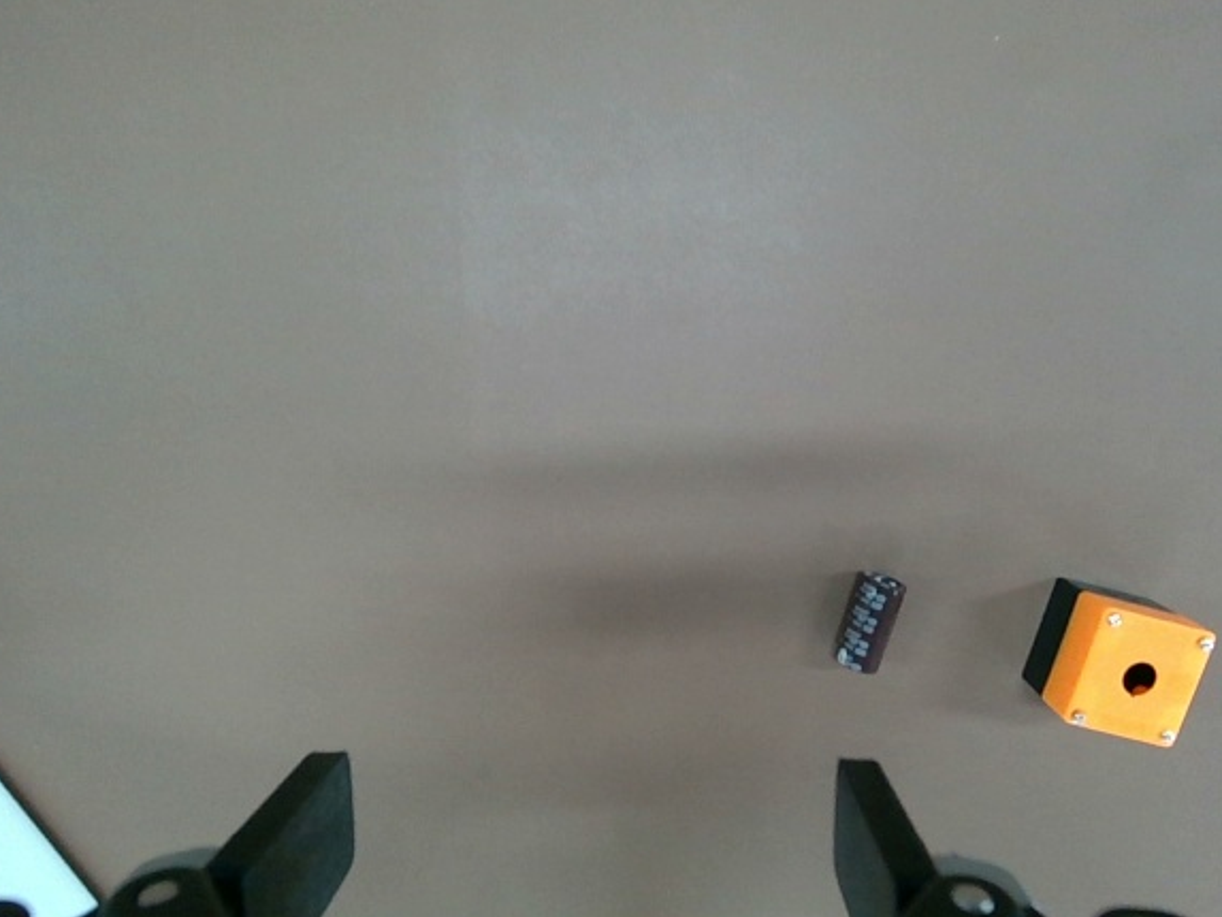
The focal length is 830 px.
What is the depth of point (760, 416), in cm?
53.2
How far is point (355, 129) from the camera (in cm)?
49.9
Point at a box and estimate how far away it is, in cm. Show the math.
Pixel: (1120, 666)
Edges: (1092, 730), (1139, 602)
Apparent size = √((1139 - 1092)² + (730 - 602)²) = 136 px
Real size ≈ 8.4 cm
Depth = focal length × real size / apparent size = 830 × 8.4 / 136 = 51.3 cm
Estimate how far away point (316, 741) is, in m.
0.580
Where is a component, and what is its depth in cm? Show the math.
Pixel: (873, 621)
Edges: (851, 670), (883, 575)
Apparent size = √((883 - 851)² + (670 - 575)²) = 100 px
Real size ≈ 6.6 cm
Depth = focal length × real size / apparent size = 830 × 6.6 / 100 = 54.8 cm
